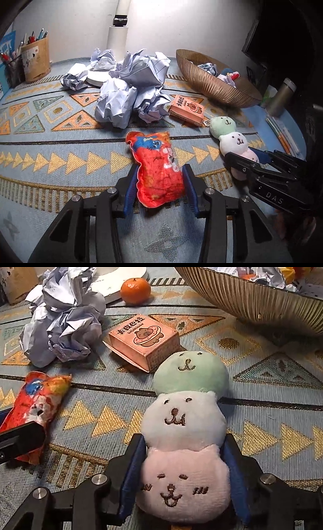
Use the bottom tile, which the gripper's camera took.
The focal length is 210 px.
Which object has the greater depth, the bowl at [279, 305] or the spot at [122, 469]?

Between the bowl at [279, 305] and the spot at [122, 469], the object deeper in the scene is the bowl at [279, 305].

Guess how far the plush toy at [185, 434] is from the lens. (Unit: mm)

From the lens, the plush toy at [185, 434] is about 104 mm away.

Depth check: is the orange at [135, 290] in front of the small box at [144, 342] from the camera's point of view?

Nope.

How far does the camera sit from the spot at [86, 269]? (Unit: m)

The spot at [86, 269] sits 0.151 m from the camera.

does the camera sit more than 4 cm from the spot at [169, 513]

Yep.

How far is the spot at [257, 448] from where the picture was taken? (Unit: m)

In this image, the depth of the spot at [257, 448] is roughly 0.122 m.

